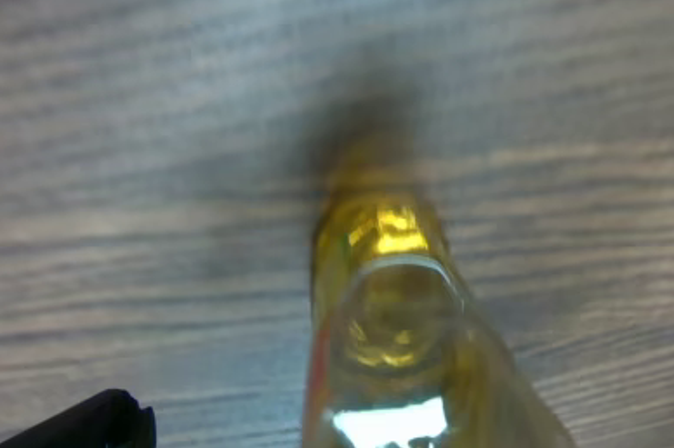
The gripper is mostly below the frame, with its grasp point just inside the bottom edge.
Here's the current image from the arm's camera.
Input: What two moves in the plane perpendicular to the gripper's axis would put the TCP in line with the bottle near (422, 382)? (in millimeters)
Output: 3 millimeters right, 66 millimeters down
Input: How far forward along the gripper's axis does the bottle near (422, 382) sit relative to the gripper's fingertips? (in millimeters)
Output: 86 millimeters
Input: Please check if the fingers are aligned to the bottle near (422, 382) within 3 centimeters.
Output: no
